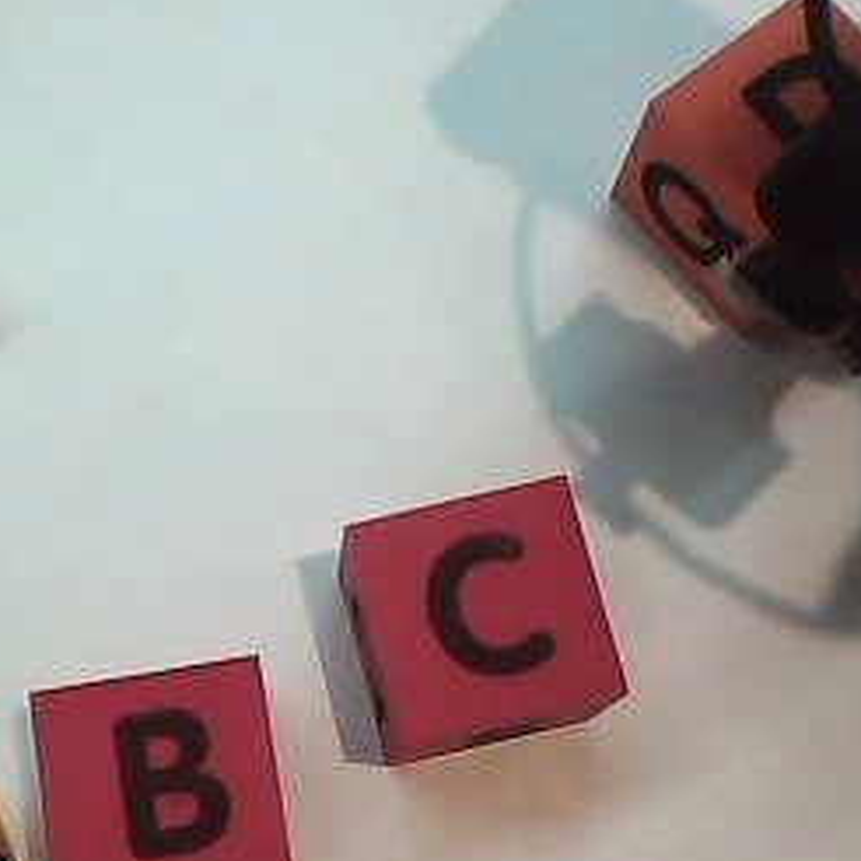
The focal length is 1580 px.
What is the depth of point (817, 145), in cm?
28.2
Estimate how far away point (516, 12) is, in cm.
43.6
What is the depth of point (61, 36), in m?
0.44
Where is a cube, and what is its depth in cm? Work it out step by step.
Position in the image: (474, 596)
Opposite edges: (357, 649), (598, 589)
Size in the image = √((598 - 357)² + (649 - 589)²) = 248 px
True size ≈ 5.4 cm
Distance from the camera = focal length × true size / size in the image = 1580 × 5.4 / 248 = 34.4 cm
